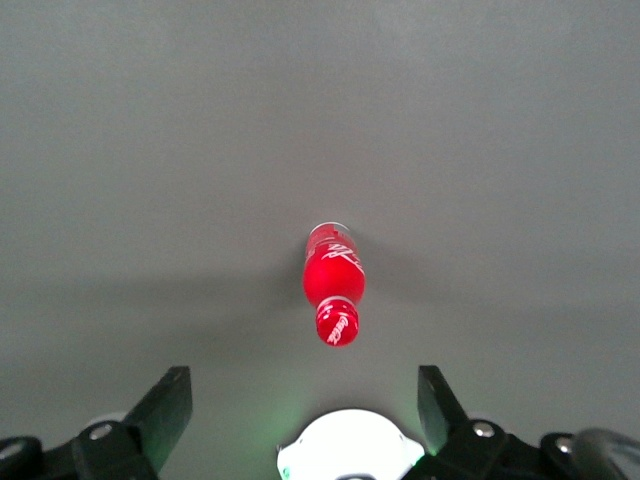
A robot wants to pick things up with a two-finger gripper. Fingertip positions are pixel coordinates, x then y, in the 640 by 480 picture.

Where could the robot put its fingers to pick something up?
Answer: [[300, 311], [370, 302]]

